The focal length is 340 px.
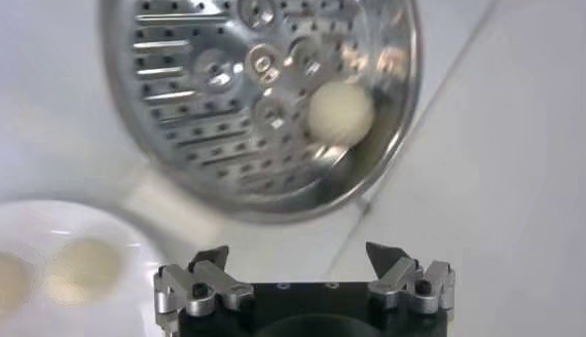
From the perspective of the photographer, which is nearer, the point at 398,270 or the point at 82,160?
the point at 398,270

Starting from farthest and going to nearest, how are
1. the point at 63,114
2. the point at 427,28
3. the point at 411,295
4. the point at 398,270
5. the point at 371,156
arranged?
the point at 427,28, the point at 63,114, the point at 371,156, the point at 398,270, the point at 411,295

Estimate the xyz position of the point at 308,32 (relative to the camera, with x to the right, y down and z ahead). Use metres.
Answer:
(0.017, -0.147, 0.368)

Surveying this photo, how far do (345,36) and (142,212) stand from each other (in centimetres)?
33.7

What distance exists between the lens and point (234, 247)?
1.661 feet

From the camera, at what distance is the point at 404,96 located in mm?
361

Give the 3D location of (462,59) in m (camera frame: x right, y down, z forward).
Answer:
(0.330, -0.214, 0.669)

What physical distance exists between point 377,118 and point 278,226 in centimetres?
25.1

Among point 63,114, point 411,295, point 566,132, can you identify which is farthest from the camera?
point 566,132

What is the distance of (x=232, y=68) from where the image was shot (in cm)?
34.3

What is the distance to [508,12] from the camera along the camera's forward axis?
2.141 ft

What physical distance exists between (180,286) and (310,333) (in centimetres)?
6.4

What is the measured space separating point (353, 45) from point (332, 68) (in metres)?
0.034

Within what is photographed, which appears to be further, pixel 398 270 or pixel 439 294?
pixel 398 270

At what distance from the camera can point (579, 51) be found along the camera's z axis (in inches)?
21.21

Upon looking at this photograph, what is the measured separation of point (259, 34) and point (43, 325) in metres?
0.432

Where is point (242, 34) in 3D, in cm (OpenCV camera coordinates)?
(-5.2, -13.5, 34.1)

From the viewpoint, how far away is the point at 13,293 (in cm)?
38.5

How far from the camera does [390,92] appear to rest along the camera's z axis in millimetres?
373

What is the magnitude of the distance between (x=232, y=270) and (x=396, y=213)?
0.291m

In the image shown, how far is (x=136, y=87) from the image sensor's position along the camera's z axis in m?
0.308

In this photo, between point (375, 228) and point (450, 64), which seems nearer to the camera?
point (375, 228)

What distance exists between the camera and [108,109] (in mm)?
419
